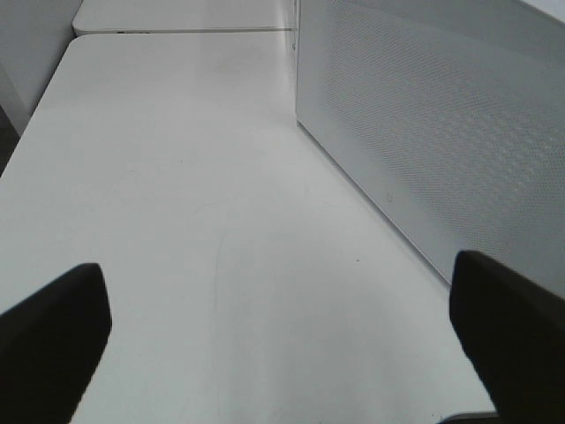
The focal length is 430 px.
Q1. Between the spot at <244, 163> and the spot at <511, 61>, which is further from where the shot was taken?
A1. spot at <244, 163>

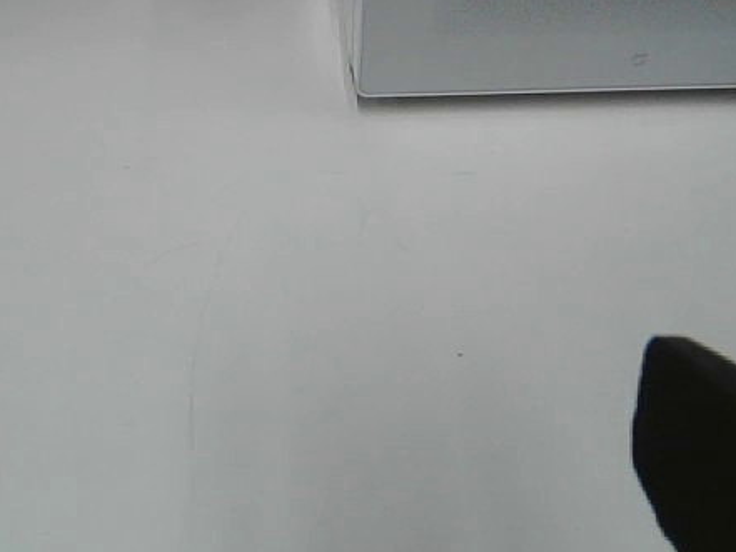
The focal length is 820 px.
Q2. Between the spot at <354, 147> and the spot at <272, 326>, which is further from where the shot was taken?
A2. spot at <354, 147>

